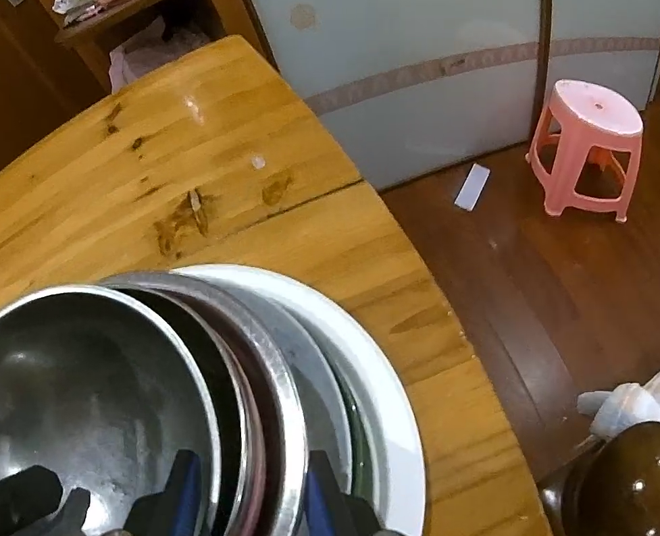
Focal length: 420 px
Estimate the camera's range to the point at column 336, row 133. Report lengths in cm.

About 95.4 cm.

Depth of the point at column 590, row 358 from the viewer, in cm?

81.5 cm from the camera.

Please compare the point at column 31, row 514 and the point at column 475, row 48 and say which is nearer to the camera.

The point at column 31, row 514.

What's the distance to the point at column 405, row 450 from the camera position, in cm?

14.9 cm or so.

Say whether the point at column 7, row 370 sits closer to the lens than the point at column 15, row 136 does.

Yes

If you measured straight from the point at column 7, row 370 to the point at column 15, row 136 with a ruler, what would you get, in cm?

Somewhere around 146.8 cm.

